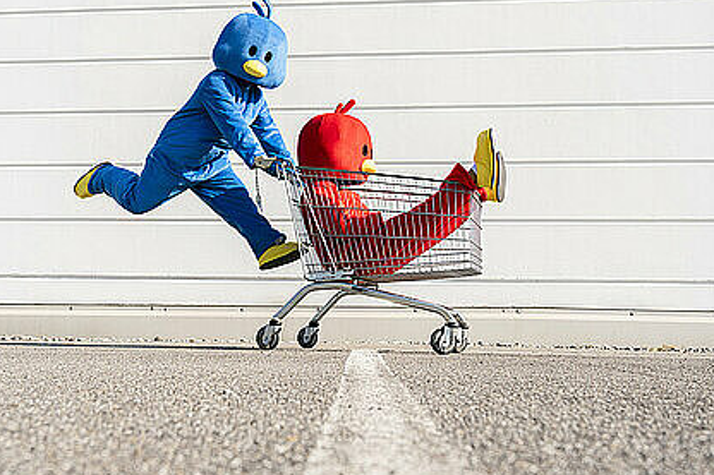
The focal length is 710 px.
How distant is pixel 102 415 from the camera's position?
4.21ft

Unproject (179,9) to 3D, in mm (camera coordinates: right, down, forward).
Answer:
(-1457, -1873, 5602)

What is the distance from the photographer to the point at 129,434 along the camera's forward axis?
1.12 meters

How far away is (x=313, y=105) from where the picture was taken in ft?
18.1

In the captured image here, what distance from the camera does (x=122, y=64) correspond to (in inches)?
217

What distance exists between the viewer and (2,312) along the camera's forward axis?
4.85 metres

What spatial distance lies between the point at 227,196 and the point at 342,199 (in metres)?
0.80

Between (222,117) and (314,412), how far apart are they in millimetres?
2451

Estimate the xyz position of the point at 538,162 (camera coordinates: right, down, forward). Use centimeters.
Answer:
(135, -57, 539)

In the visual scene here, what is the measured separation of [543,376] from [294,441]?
1272 millimetres

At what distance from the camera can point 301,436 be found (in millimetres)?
1142

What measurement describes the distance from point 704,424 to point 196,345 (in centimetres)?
291

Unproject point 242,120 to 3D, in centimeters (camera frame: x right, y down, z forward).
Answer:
(-59, -60, 357)

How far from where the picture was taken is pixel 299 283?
543cm

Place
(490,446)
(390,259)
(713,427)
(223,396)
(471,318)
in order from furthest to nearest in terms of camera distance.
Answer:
(471,318) > (390,259) > (223,396) > (713,427) > (490,446)

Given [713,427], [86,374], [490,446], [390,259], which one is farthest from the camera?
[390,259]

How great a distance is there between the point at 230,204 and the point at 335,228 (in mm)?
763

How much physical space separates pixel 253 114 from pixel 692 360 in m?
2.43

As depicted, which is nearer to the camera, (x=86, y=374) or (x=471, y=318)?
(x=86, y=374)

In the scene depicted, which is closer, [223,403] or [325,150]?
[223,403]

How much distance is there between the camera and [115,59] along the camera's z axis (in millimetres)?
5524

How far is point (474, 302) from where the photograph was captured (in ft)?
17.5
